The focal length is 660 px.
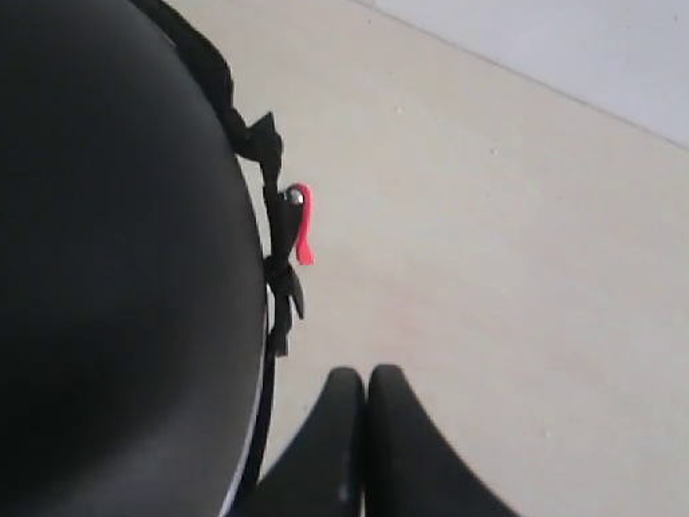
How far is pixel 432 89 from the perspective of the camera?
59.9 centimetres

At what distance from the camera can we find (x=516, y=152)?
58.5 cm

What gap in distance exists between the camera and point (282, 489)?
79mm

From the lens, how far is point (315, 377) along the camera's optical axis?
48.8 centimetres

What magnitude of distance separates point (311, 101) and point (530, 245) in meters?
0.227

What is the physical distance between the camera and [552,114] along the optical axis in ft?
1.984

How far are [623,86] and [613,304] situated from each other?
0.625 ft

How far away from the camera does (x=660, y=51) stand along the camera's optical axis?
51.6cm

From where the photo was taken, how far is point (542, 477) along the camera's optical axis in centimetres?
48.2

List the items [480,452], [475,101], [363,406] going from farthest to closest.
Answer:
[475,101], [480,452], [363,406]

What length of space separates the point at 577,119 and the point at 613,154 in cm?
4.6

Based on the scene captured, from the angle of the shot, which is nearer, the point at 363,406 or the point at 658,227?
the point at 363,406

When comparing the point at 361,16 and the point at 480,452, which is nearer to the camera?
the point at 480,452

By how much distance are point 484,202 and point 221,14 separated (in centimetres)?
29.1

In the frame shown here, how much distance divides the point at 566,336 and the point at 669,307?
99 millimetres

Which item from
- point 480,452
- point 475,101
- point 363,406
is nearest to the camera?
point 363,406

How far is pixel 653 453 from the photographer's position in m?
0.499

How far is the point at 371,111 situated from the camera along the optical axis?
581mm

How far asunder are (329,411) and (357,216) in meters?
0.447

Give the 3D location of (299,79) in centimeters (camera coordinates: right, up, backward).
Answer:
(-4.0, 15.9, -58.3)

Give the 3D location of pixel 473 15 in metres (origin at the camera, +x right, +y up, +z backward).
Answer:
(0.112, 0.210, -0.562)

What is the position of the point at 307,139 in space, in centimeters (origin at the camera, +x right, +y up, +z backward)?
(-3.1, 10.1, -56.2)
